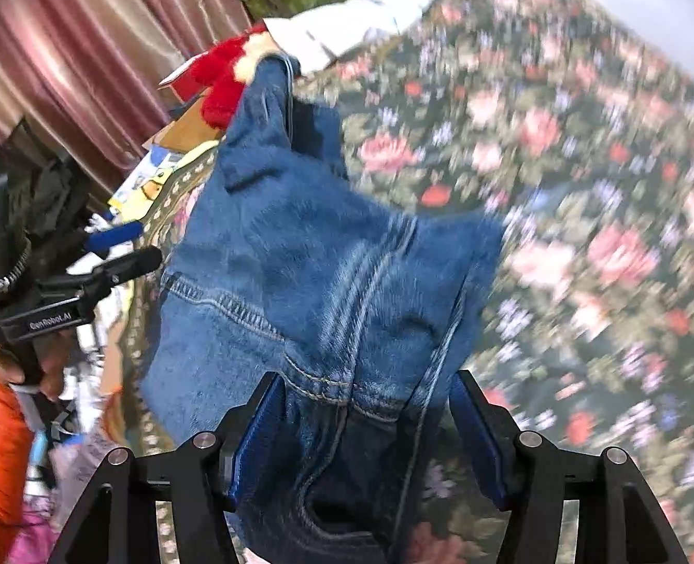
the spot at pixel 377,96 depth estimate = 35.4 centimeters
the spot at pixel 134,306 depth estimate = 38.5 centimeters
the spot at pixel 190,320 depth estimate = 18.8 centimeters
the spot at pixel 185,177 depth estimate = 33.7 centimeters
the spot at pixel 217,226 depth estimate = 21.9 centimeters
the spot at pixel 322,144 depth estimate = 29.3 centimeters
